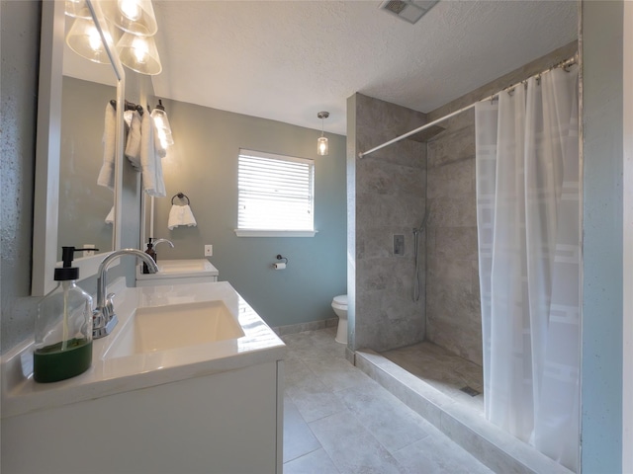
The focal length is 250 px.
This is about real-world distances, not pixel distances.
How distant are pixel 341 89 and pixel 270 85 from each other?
1.98 ft

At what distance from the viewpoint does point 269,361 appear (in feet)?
2.09

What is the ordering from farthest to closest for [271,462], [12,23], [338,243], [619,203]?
[338,243], [619,203], [271,462], [12,23]

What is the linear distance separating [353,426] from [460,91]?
2.71 meters

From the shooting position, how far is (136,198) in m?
1.61

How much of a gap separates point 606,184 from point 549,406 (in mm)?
995

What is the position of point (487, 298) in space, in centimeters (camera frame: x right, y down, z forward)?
(95, 34, 141)

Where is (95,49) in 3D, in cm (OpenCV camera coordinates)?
(-76, -64, 87)

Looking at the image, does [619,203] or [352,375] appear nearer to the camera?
[619,203]

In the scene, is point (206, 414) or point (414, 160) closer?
point (206, 414)

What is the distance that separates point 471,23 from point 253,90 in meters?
1.62

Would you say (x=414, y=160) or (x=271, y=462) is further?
(x=414, y=160)

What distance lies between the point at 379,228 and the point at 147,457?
2.08 metres

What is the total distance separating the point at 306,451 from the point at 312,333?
4.94 ft

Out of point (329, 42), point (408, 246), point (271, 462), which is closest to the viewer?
point (271, 462)

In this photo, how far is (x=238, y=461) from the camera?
604 mm

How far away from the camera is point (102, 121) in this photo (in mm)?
927

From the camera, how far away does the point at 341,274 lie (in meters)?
3.09

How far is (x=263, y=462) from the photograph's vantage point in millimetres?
625

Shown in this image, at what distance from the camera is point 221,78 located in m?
2.03

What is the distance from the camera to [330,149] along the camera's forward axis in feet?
9.88

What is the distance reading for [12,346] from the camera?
0.48 meters

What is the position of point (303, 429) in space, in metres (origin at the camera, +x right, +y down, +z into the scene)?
(-0.08, 1.12, 1.48)
